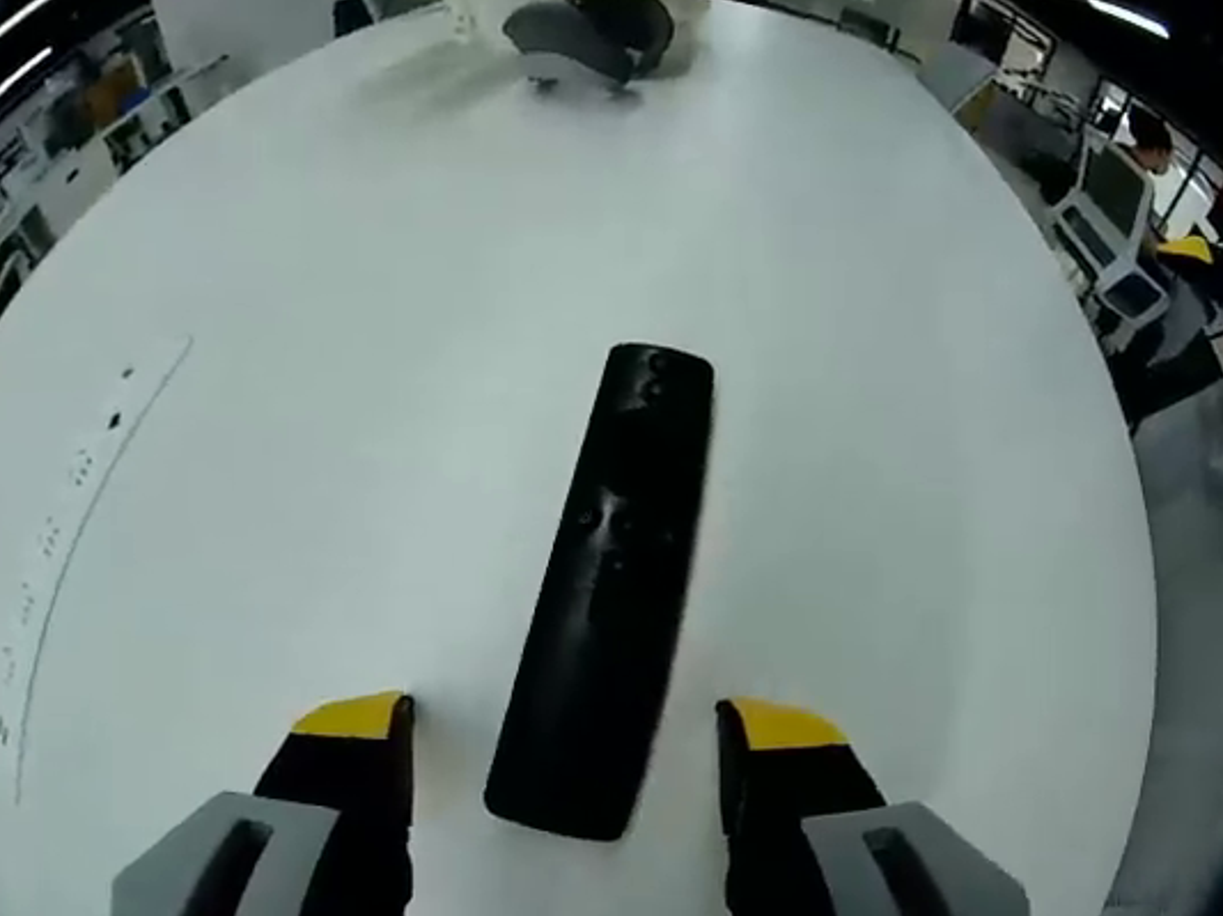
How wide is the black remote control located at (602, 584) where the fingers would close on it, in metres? 0.041
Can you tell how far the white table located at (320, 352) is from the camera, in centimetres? 18.9
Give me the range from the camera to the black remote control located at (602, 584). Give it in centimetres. 13.1
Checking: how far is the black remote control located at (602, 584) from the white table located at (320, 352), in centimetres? 15.6
